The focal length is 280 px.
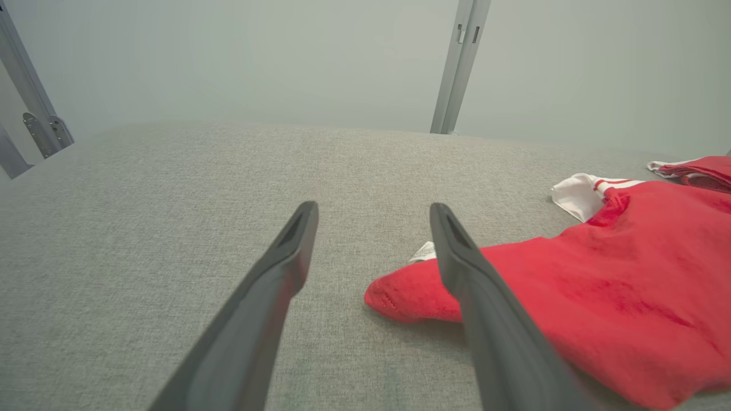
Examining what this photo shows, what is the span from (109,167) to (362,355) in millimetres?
322

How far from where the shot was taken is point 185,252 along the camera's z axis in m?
0.202

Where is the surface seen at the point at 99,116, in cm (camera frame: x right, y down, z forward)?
(-66.7, -20.3, 66.9)

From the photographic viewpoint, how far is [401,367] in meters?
0.157

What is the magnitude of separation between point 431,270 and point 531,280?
0.258ft

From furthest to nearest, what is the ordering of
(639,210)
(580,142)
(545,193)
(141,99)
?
(580,142)
(141,99)
(545,193)
(639,210)

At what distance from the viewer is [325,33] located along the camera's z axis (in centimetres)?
60.5

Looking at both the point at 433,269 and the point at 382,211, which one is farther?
the point at 382,211

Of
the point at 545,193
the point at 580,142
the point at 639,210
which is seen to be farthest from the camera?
the point at 580,142

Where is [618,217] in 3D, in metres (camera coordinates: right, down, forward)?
(0.210, 0.017, 0.222)

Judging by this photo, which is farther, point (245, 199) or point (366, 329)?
point (245, 199)

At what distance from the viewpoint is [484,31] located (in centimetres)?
62.8

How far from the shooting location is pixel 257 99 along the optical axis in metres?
0.677

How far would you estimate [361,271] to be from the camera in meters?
0.202

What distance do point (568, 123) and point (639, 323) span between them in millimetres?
790

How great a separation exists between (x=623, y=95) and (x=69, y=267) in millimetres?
1112

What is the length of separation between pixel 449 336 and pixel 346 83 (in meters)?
0.623

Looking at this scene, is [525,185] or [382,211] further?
[525,185]

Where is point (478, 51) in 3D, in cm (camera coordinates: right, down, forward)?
(27.0, -34.8, 65.3)

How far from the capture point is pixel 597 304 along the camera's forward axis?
0.175m

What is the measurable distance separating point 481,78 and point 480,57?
51mm

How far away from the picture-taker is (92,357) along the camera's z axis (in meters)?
0.144

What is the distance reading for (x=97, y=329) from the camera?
0.155 meters
